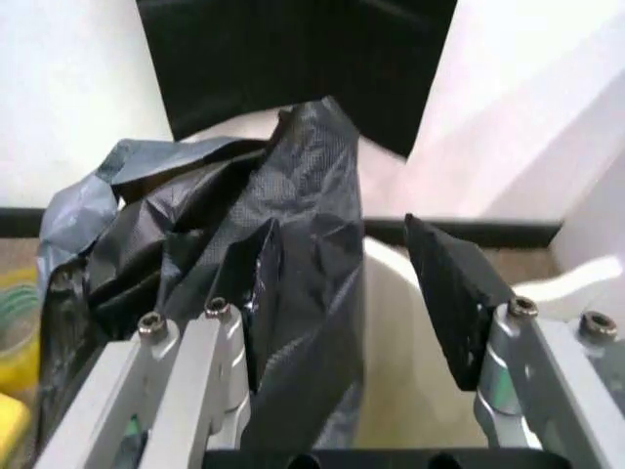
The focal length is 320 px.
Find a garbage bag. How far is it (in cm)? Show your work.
Pixel: (229, 58)
Opposite edges: (157, 78), (433, 78)
Apparent span = 433 - 157 = 276 px
Actual span ≈ 27.7 cm
Depth = focal length · actual span / apparent span = 320 · 27.7 / 276 = 32.1 cm
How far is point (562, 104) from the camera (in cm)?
41.1
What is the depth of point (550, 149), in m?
0.453
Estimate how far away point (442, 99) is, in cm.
40.5
